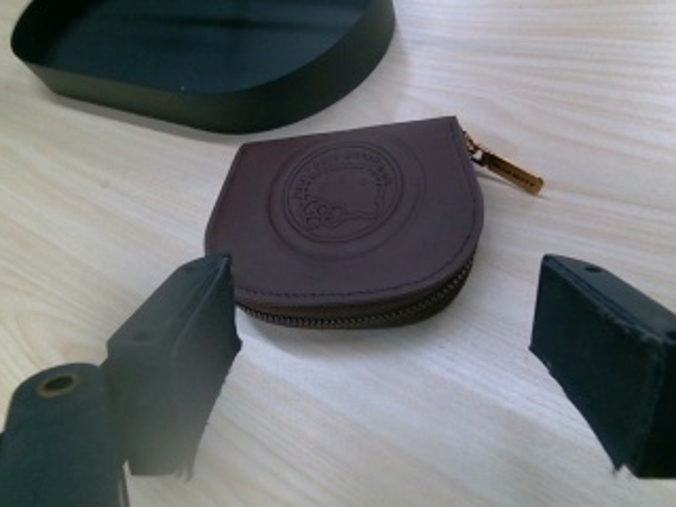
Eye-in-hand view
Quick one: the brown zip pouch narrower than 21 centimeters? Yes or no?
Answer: Yes.
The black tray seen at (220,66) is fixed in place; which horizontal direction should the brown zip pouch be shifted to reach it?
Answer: Left.
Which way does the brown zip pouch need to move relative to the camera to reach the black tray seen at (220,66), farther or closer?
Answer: Farther.
